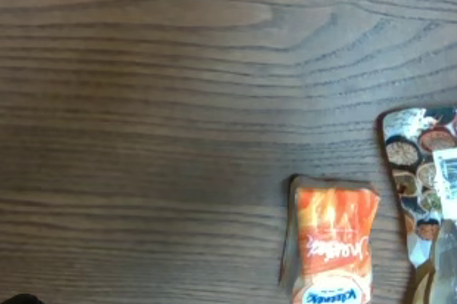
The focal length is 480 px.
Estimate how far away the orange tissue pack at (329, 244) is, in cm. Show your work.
Actual size ≈ 5.1 cm
Endpoints: (285, 241), (371, 247)
Apparent size = √((371 - 285)² + (247 - 241)²) = 86 px
Distance = focal length × actual size / apparent size = 480 × 5.1 / 86 = 28.5 cm
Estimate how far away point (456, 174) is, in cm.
27.6
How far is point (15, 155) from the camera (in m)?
0.287
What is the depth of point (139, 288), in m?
0.304
